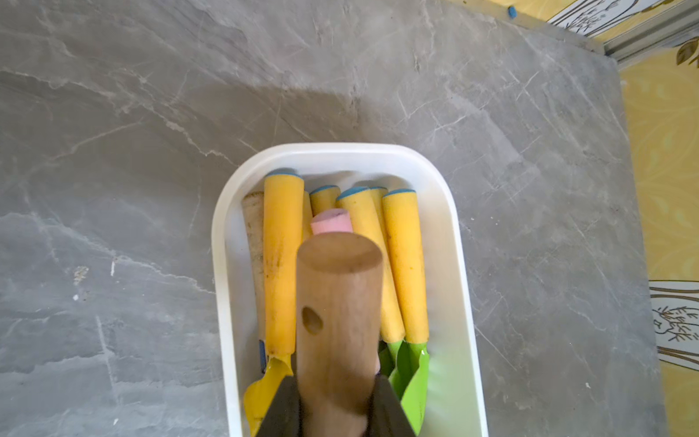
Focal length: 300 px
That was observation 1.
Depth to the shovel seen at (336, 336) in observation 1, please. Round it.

7 cm

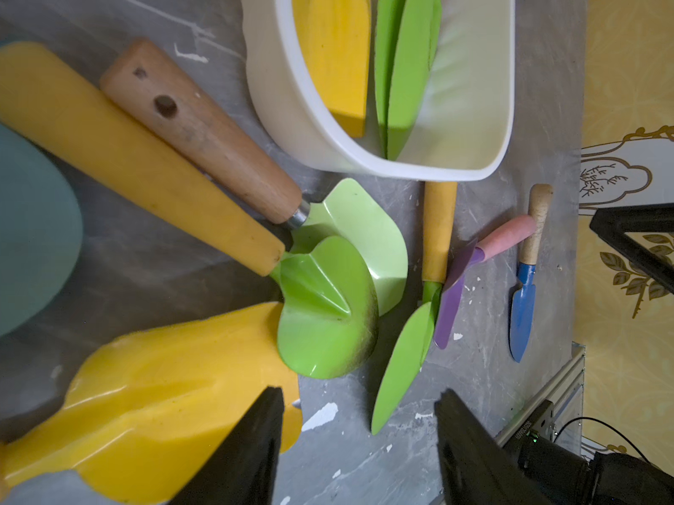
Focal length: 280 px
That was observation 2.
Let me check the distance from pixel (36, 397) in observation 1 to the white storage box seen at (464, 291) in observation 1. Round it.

26 cm

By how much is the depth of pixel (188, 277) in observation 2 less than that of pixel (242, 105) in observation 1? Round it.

9 cm

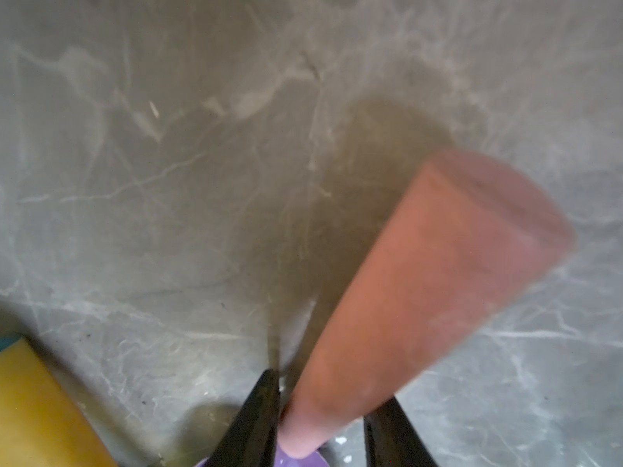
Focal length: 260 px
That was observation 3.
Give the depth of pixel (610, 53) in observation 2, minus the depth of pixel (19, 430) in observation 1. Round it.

33 cm

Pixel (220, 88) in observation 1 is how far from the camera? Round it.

21 cm

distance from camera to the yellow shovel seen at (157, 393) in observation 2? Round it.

13 cm

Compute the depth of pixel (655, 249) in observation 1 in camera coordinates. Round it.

52 cm

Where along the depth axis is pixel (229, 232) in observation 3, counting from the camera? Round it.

8 cm

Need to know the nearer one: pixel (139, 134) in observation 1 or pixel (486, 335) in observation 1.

Pixel (139, 134) in observation 1

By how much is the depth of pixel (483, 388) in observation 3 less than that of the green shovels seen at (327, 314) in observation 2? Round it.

5 cm

